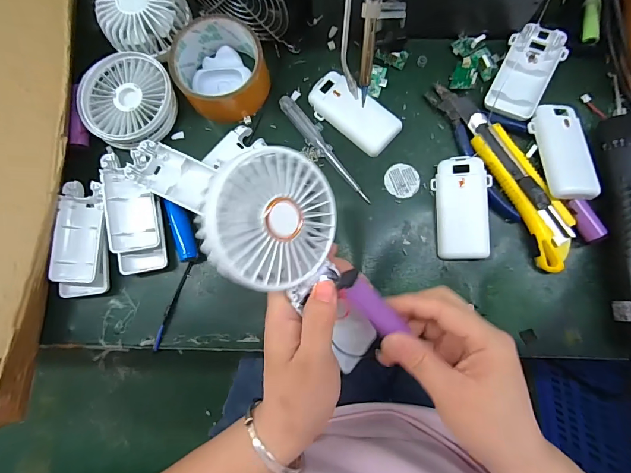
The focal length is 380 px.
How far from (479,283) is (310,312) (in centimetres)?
17.9

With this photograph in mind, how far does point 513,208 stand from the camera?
34.7 centimetres

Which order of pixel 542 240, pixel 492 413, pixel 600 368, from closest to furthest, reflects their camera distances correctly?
pixel 492 413, pixel 542 240, pixel 600 368

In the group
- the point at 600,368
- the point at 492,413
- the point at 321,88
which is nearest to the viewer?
the point at 492,413

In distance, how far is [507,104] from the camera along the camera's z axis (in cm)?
35.4

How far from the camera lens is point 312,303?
25.4 centimetres

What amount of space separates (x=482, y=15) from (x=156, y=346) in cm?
44.7

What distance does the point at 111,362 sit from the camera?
1.12m

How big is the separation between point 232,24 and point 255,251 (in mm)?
258

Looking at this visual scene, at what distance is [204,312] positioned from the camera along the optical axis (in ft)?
1.18

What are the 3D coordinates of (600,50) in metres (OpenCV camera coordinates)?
(0.272, -0.178, 0.359)

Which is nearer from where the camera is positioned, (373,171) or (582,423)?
(373,171)

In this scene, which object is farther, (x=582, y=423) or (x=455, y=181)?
(x=582, y=423)

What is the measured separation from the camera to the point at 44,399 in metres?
1.07

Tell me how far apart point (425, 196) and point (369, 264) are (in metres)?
0.09

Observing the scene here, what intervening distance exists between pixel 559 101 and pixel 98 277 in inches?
18.59

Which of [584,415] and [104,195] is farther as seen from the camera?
[584,415]

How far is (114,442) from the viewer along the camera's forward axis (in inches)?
42.39

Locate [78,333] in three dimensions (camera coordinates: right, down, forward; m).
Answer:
(-0.228, 0.093, 0.360)

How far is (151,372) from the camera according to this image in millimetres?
1108

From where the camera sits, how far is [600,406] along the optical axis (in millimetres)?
781

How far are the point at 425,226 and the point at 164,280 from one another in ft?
0.84

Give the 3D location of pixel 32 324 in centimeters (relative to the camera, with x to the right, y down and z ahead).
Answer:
(-25.5, 7.9, 33.8)
